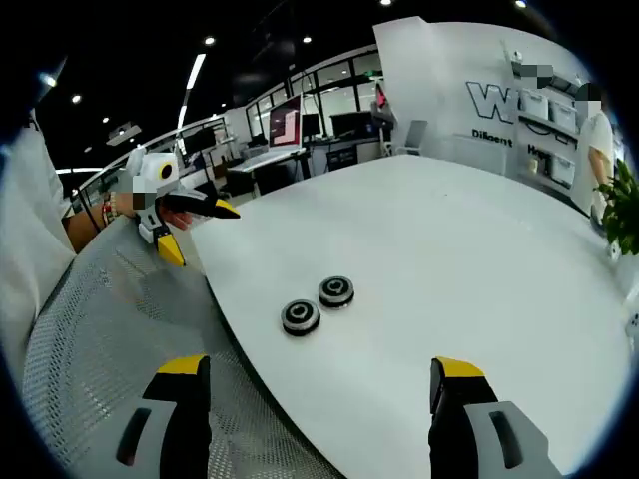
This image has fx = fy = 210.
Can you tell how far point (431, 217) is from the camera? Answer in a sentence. Point (431, 217) appears at a camera distance of 15.8 in.
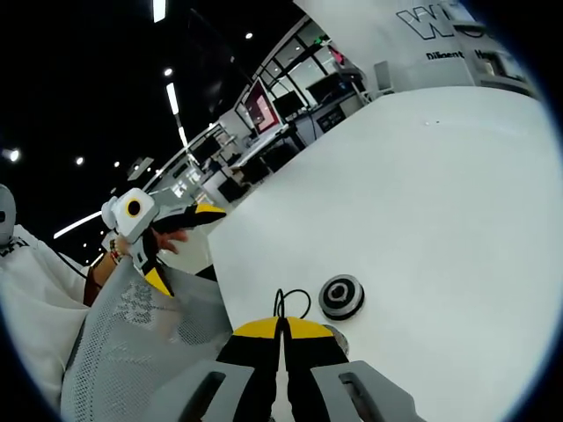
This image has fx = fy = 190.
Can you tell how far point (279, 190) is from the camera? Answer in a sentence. Point (279, 190) appears at a camera distance of 19.5 in.
